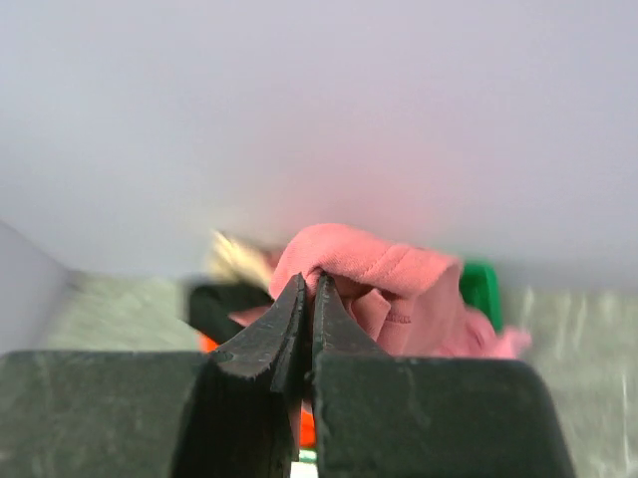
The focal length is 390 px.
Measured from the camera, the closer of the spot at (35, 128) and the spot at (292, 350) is the spot at (292, 350).
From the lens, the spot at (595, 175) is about 13.9 in away.
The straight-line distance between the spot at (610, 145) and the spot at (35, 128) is 22.4 in.
